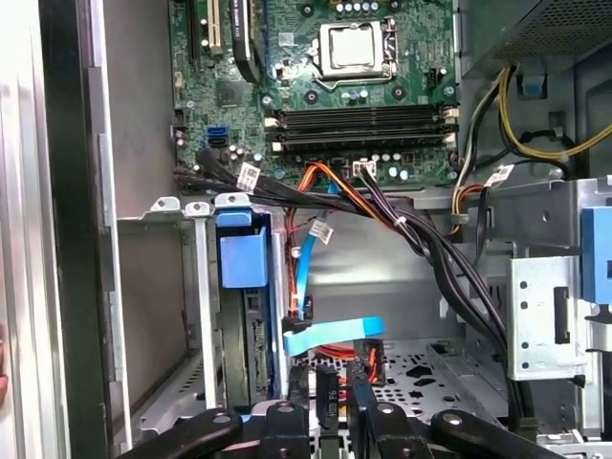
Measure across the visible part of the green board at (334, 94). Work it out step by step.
Real span ≈ 24.2 cm
Endpoints: (175, 94), (455, 94)
Span in pixels = 455 − 175 = 280 px
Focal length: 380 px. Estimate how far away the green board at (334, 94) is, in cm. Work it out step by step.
Distance = focal length × real span / span in pixels = 380 × 24.2 / 280 = 32.8 cm
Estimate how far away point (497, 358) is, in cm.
22.0
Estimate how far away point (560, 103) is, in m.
0.332
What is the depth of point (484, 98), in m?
0.315
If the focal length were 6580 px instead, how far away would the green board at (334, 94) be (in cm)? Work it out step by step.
Distance = focal length × real span / span in pixels = 6580 × 24.2 / 280 = 568.7 cm
